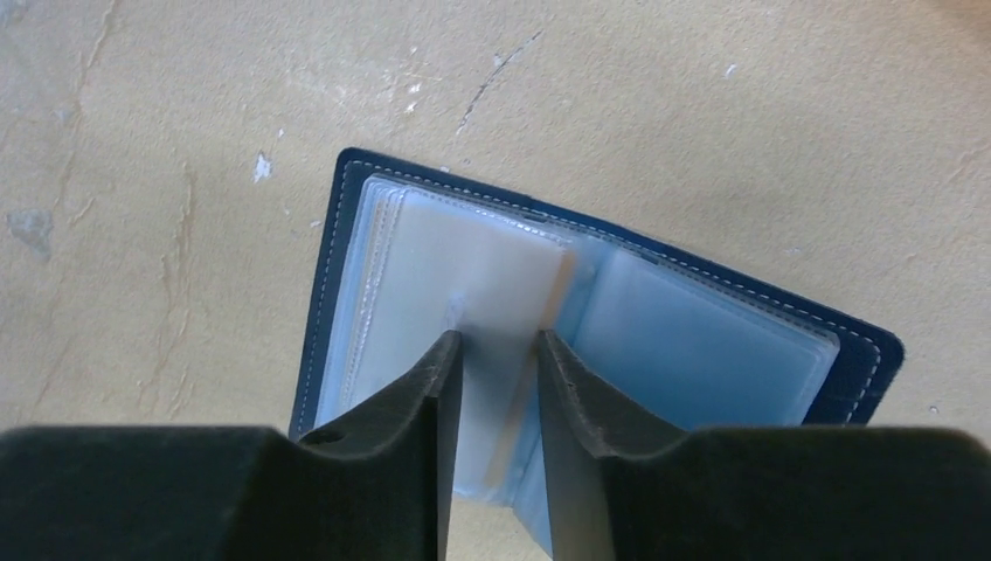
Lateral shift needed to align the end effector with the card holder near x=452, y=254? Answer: left by 14 mm
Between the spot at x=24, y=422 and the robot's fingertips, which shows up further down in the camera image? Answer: the spot at x=24, y=422
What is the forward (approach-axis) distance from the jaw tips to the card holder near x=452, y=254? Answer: ~21 mm
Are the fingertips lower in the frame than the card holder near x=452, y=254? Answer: yes
